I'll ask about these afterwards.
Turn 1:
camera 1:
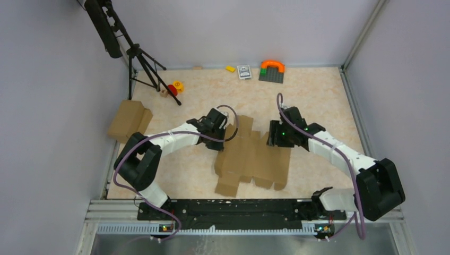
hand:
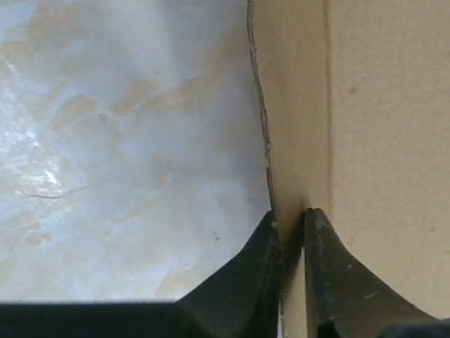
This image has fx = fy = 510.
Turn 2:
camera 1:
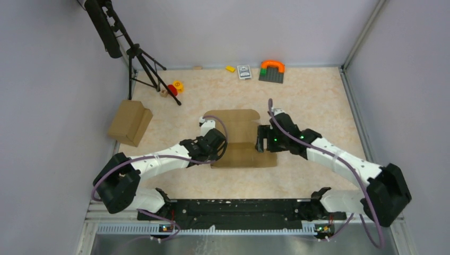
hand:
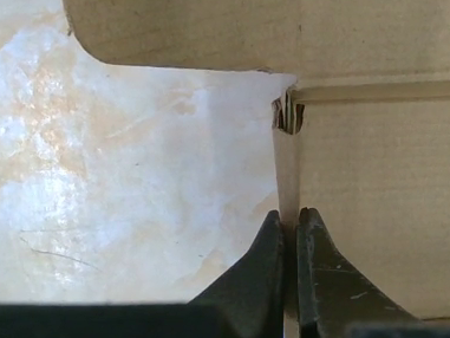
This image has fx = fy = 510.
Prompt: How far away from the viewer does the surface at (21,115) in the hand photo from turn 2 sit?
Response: About 19 centimeters.

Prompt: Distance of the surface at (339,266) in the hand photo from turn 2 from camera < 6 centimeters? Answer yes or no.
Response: No.

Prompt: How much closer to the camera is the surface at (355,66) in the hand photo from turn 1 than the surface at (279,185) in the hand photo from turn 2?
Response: 3 centimeters.

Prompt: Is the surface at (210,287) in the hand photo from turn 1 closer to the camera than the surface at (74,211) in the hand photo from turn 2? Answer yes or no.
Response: Yes.

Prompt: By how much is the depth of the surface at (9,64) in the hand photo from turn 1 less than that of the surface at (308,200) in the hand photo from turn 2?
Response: 4 centimeters.

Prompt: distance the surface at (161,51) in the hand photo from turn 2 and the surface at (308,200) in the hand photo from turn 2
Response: About 7 centimeters.

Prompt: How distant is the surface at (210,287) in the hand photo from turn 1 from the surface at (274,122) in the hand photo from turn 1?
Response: About 8 centimeters.

